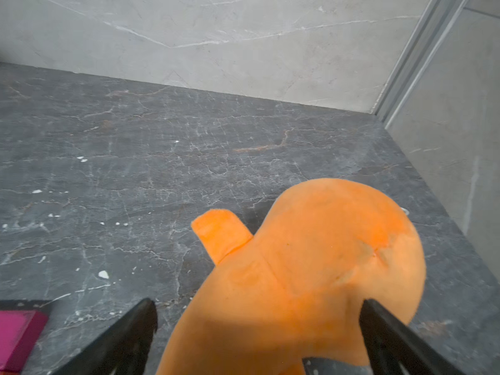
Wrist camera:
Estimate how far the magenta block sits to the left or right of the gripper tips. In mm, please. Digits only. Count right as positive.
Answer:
-156
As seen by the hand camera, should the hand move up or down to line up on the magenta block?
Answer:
down
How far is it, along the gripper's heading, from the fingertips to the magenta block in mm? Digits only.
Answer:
14
